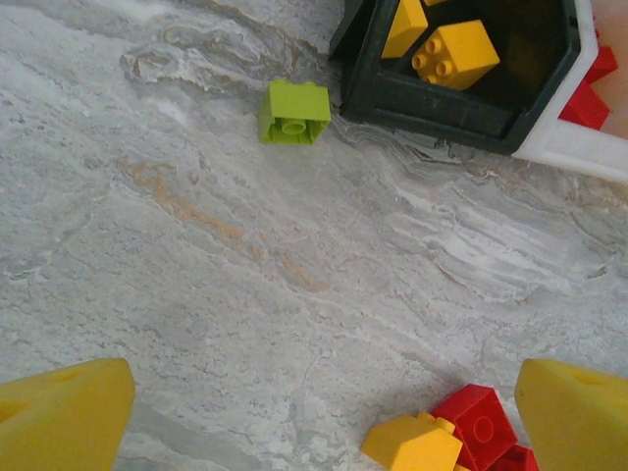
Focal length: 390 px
Do your fingertips sit left of the black plastic bin at x=492, y=117? (yes/no) Answer: yes
Is the claw hovering to the left of the red lego at x=474, y=409? (yes/no) Answer: yes
Should the gripper move to the right or to the left in order to pull away from the white bin at x=556, y=142? Answer: left
So if the arm pushes the gripper 100 millimetres forward, do the fingertips end up past the white bin at x=556, y=142 or not? (yes/no) Answer: no
In the image, to move the black plastic bin at x=492, y=117 to the red lego at x=474, y=409, is the direction down or up? Answer: down
To head to the red lego at x=474, y=409, should the white bin at x=556, y=142 move down or up in the image? Answer: down
